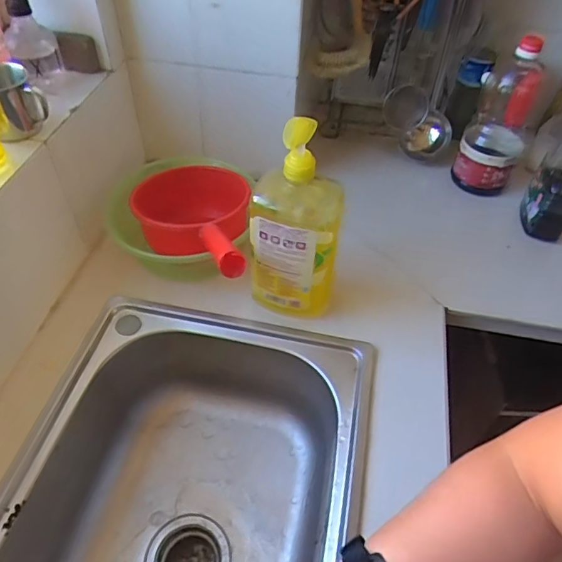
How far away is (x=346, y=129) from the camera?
100.3 centimetres

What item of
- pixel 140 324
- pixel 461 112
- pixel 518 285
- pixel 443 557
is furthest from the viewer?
pixel 461 112

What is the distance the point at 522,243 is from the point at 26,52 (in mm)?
818

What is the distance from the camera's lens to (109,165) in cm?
74.5

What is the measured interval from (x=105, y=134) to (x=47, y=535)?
0.573 meters

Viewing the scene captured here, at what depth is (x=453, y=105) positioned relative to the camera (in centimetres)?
100.3

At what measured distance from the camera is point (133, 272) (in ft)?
2.513

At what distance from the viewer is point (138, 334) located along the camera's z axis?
68.3cm

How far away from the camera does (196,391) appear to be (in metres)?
0.785

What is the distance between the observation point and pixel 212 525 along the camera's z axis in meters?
0.684

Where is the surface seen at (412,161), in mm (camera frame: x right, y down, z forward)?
(251, -229, 941)

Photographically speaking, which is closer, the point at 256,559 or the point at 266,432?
the point at 256,559

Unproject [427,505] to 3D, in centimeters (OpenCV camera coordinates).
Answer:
(10.5, 16.1, 35.3)

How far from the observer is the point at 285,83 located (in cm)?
76.1

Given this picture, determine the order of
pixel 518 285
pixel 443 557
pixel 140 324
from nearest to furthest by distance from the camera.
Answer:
pixel 443 557 → pixel 140 324 → pixel 518 285

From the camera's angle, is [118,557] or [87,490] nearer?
[118,557]

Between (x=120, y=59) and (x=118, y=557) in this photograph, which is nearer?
(x=118, y=557)

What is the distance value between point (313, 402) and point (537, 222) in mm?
490

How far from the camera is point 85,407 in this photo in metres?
0.738

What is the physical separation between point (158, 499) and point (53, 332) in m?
0.281

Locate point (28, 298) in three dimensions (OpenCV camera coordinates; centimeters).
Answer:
(-32.9, 2.3, 64.0)

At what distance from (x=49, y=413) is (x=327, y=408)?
378 mm

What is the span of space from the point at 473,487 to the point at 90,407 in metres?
0.580
